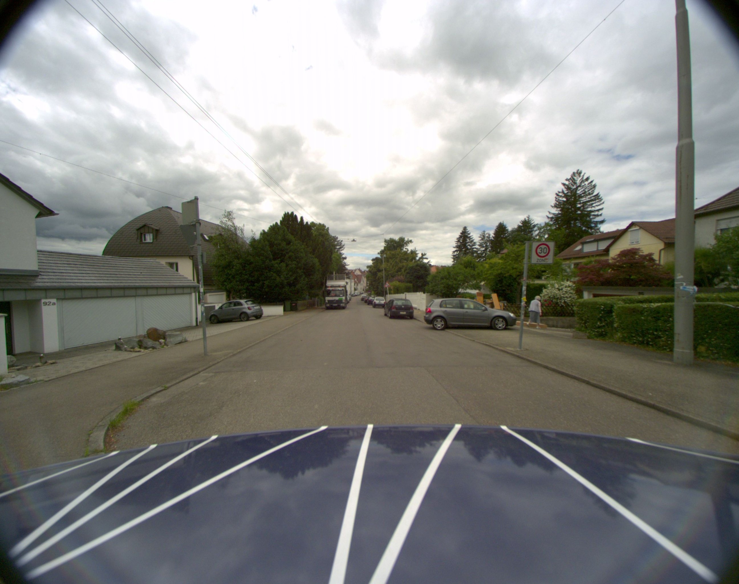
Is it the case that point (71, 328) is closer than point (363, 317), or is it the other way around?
point (71, 328)

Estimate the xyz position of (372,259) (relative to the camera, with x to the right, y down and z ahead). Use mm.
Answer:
(367, -7659, 55885)

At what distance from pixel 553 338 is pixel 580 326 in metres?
0.98

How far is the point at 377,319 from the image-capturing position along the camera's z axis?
17547mm

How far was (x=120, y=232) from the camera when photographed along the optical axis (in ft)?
81.8

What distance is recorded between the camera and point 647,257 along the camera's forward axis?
47.1 feet

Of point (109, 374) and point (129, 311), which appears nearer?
point (109, 374)

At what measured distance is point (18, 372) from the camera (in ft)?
20.6

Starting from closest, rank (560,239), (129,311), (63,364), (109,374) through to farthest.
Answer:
1. (109,374)
2. (63,364)
3. (129,311)
4. (560,239)

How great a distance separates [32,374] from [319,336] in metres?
7.46

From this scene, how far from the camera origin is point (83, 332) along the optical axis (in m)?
11.4

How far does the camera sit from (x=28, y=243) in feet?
34.0

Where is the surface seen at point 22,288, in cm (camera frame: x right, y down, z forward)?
(-1300, -24, 969)

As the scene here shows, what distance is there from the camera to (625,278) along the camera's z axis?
14969mm

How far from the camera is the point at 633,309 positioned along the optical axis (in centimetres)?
721

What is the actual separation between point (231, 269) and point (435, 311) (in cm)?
1954

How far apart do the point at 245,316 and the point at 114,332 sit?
6.35m

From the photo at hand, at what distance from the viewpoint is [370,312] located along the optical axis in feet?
78.1

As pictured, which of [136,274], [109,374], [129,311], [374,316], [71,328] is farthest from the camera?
[374,316]

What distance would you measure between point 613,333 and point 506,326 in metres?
3.50

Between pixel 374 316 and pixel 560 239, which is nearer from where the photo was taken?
pixel 374 316

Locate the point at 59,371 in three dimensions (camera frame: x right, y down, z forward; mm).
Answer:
(-7402, 1825, 6175)

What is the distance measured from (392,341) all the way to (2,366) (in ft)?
29.8
